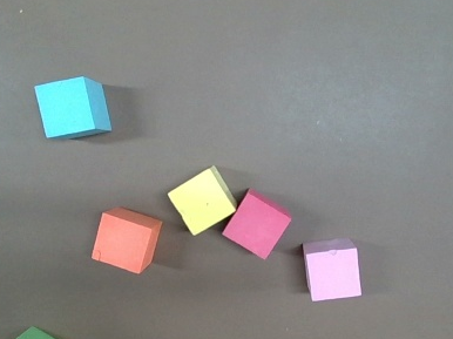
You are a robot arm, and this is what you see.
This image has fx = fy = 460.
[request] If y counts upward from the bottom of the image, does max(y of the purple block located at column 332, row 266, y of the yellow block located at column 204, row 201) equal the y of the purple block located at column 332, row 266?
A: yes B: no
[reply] B: no
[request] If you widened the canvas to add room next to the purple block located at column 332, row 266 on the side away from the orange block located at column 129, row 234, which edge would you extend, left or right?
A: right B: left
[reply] A: right
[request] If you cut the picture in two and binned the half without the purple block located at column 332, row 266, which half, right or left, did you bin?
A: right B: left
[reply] B: left
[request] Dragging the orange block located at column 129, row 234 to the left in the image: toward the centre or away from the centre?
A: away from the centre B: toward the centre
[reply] A: away from the centre
